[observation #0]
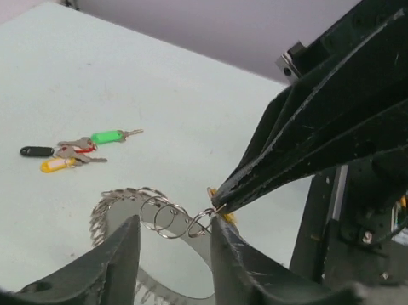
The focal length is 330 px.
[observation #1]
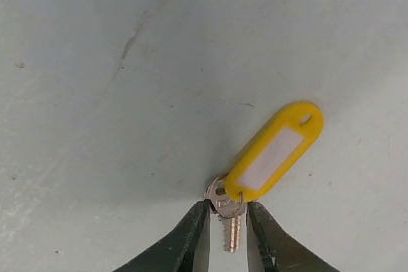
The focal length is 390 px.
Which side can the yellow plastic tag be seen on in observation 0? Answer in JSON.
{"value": "left"}
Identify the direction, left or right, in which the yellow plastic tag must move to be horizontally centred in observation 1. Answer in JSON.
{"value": "left"}
